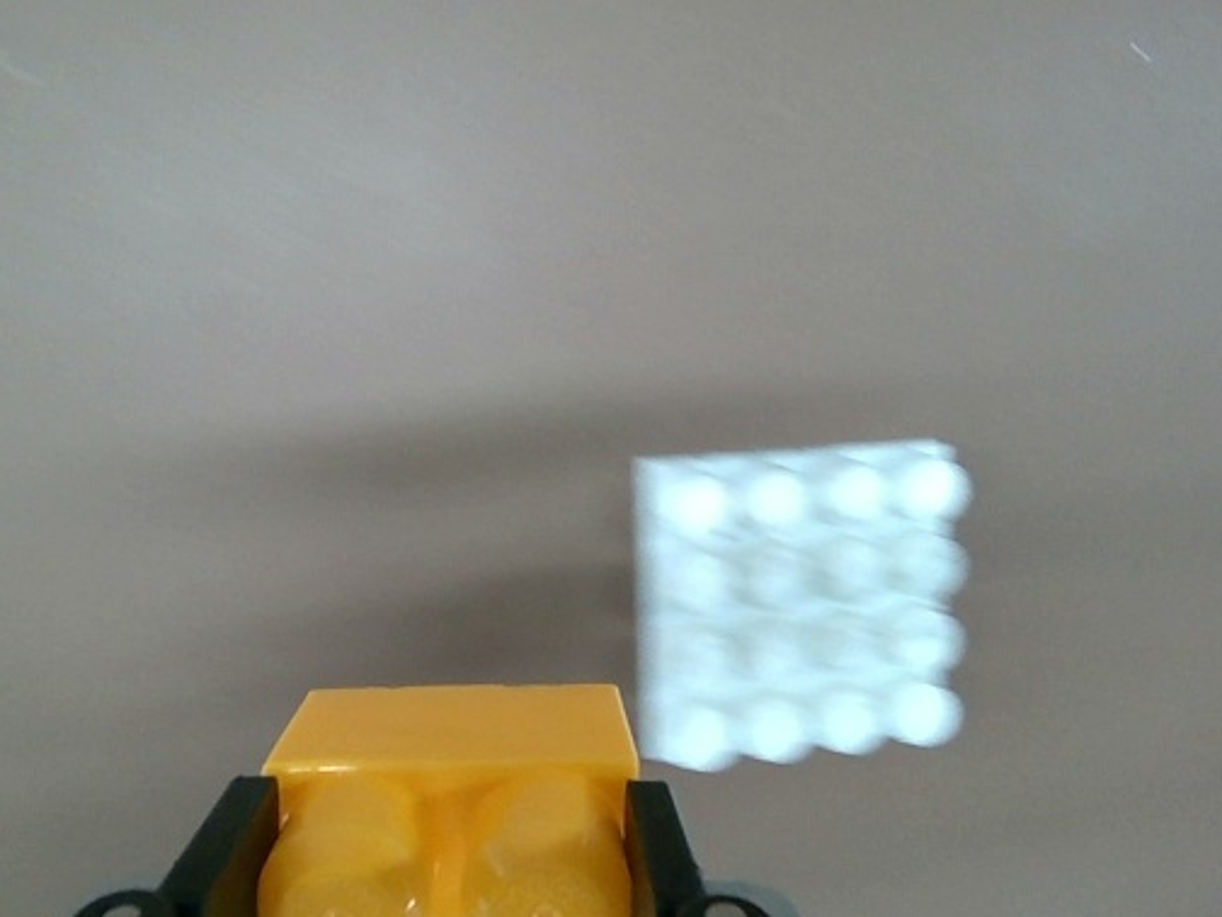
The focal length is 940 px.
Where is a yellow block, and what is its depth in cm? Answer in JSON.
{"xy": [440, 806], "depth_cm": 15.0}
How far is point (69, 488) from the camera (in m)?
0.35
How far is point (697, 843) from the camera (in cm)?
41.4
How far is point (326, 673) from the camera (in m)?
0.38
